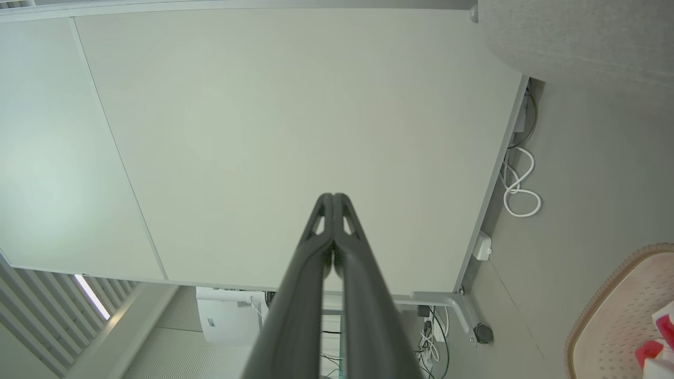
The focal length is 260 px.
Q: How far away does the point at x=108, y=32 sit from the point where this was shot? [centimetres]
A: 61.3 centimetres
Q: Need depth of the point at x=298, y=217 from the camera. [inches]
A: 34.6 inches
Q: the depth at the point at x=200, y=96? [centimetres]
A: 69.2 centimetres
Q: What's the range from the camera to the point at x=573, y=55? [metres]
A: 0.203 metres
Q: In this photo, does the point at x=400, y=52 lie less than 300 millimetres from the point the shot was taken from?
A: No
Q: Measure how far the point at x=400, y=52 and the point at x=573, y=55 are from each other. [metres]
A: 0.480 metres
